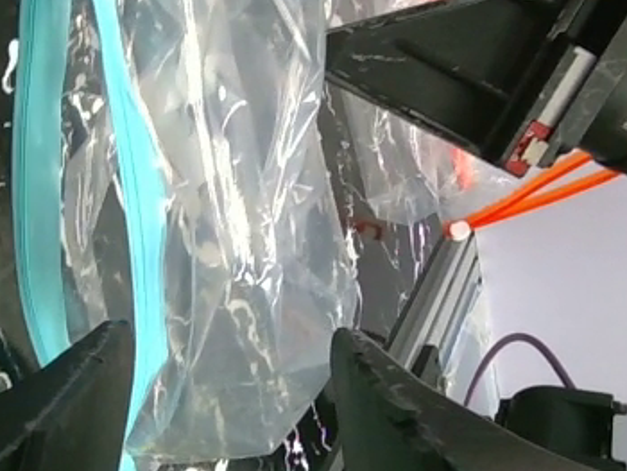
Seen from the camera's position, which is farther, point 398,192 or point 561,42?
point 398,192

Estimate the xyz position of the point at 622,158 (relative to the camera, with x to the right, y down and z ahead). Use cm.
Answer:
(12.2, -3.0, 29.0)

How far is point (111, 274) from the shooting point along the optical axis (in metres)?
0.264

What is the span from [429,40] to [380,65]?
0.067 feet

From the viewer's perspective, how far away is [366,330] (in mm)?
509

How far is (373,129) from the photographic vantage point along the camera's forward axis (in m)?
0.528

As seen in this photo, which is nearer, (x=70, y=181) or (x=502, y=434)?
(x=502, y=434)

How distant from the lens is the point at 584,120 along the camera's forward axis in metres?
0.263

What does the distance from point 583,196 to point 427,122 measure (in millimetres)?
510

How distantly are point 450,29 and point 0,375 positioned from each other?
20.7 cm

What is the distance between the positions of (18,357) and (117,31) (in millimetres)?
130

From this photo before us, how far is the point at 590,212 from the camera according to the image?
0.743m

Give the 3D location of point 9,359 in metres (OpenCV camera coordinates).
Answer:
(-0.101, 0.041, 0.222)

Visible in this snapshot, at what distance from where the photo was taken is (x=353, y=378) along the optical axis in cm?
12.5

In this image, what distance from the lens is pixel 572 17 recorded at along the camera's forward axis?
264 mm

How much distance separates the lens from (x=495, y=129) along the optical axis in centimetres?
27.9

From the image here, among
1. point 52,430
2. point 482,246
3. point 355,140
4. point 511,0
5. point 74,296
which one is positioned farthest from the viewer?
point 482,246

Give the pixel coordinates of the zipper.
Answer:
(49, 88)
